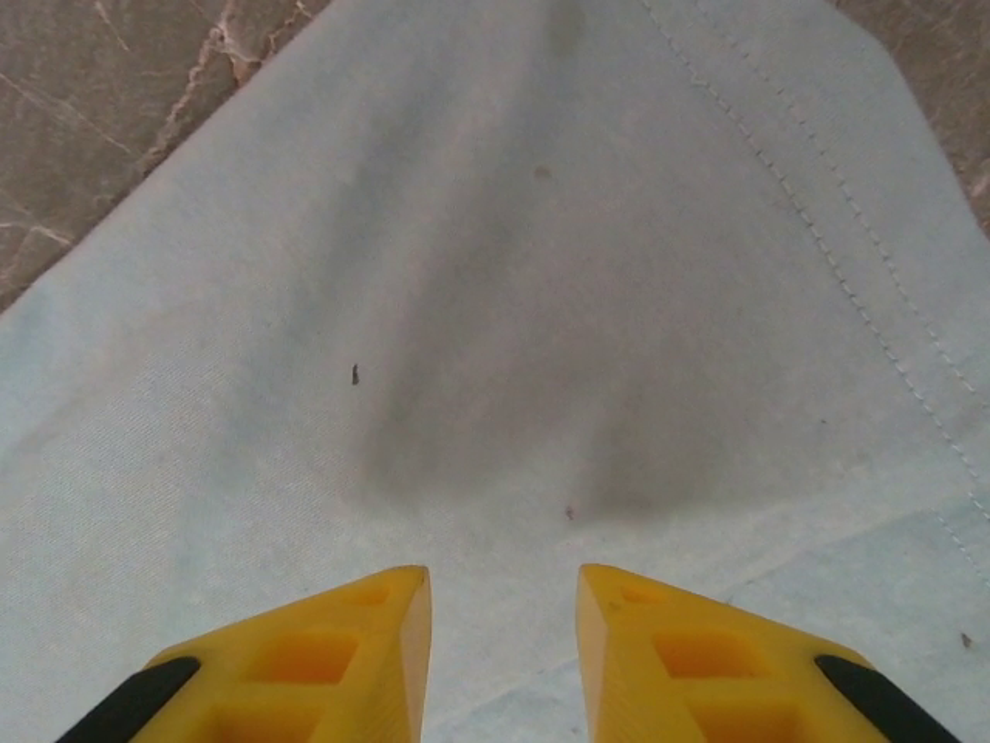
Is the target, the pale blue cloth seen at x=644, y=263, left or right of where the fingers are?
right
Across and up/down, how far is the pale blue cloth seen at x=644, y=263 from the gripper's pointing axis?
26 mm right, 41 mm up
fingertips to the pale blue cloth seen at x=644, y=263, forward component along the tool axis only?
about 39 mm
